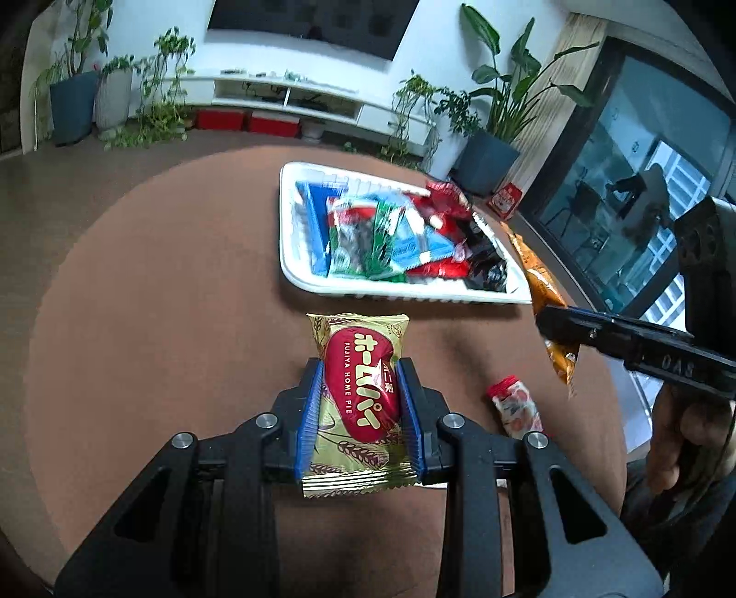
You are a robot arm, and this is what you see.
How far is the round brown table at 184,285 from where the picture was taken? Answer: 6.9 inches
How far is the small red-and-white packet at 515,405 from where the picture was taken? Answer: 6.9 inches
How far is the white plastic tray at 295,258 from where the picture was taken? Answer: 7.7 inches
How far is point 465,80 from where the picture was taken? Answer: 65.5 inches
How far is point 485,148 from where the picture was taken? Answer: 74.3 inches
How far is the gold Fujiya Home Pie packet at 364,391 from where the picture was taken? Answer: 3.8 inches
